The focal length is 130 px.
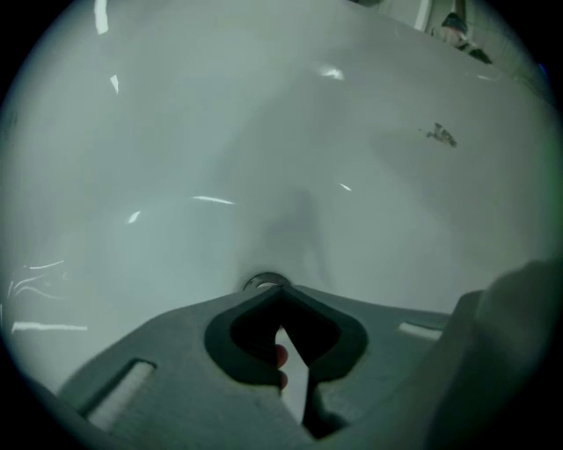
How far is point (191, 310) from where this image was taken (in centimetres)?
6.0
